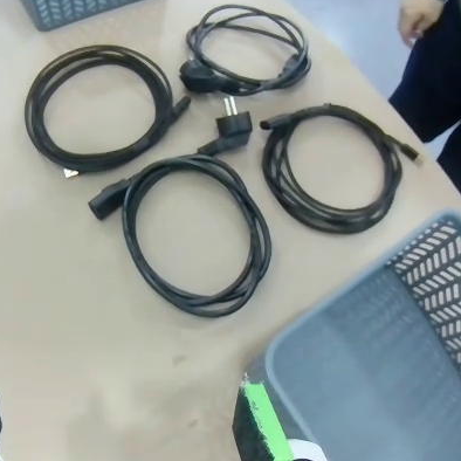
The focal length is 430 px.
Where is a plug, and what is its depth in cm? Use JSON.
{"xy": [234, 125], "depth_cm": 42.2}
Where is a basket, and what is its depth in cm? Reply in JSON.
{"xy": [419, 373], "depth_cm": 38.6}
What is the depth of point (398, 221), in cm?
43.8
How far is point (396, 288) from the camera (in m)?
0.41
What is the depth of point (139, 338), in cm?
38.6
